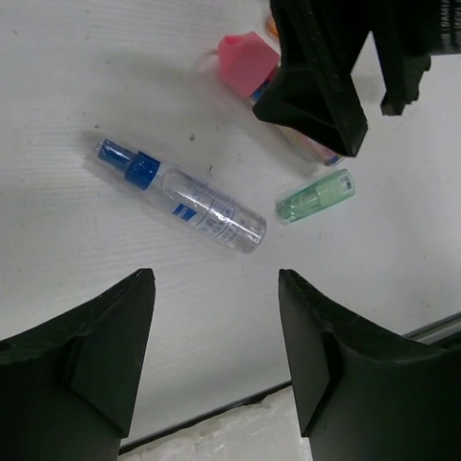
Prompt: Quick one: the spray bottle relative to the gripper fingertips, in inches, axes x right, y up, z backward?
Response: -1.0, 1.7, -4.1

